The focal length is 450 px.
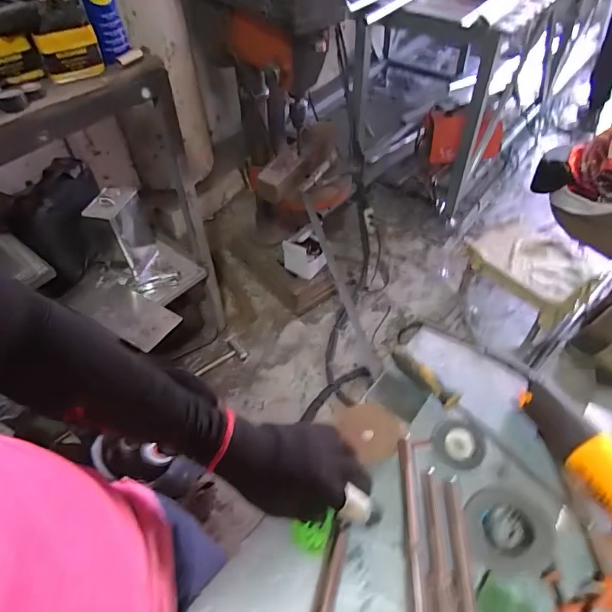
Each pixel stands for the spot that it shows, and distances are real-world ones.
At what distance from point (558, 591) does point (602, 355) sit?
141.4cm

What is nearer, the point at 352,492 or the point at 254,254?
the point at 352,492

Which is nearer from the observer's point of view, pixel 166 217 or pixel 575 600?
pixel 575 600

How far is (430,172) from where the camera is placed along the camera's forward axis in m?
2.31

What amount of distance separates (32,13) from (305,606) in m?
1.12

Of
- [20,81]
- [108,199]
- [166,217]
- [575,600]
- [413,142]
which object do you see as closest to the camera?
[575,600]

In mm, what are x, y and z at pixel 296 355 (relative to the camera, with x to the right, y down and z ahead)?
(-38, 198, 1809)

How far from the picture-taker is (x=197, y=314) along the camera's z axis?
188.5 centimetres

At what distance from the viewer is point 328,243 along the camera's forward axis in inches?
82.18

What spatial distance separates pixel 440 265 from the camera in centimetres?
209.7

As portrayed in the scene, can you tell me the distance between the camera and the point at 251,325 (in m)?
1.94

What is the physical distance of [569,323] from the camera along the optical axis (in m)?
1.87

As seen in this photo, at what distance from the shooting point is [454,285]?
6.835ft

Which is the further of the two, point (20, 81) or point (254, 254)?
point (254, 254)

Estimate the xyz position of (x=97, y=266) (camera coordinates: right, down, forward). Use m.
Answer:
(-0.695, -0.132, 1.511)

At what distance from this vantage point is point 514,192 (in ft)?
8.46

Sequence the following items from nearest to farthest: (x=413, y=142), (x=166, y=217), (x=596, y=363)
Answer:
(x=596, y=363) → (x=166, y=217) → (x=413, y=142)

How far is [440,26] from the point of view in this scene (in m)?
1.67

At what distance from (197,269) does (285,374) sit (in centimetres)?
53.9

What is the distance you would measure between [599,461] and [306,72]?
1.21 m

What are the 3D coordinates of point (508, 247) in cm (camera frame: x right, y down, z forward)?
(80.4, -23.4, 179.8)

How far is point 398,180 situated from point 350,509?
6.822ft

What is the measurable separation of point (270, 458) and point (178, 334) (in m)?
1.49
